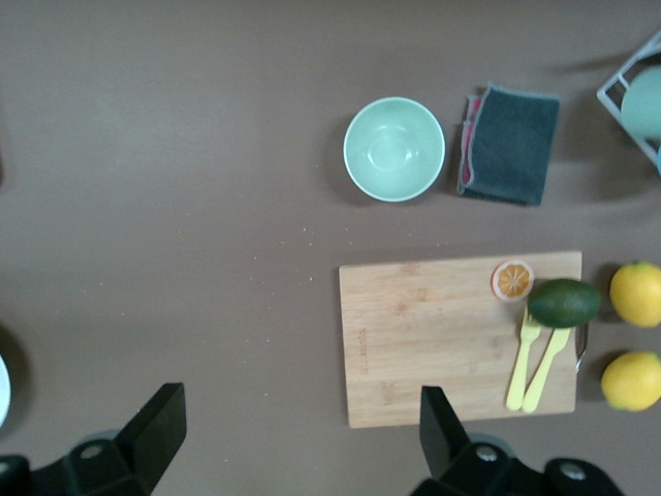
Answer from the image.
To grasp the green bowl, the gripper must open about 4.7 inches.
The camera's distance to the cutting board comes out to 21.7 inches.
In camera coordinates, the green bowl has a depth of 20.0 inches.
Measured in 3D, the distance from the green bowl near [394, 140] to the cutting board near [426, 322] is 9.8 inches.
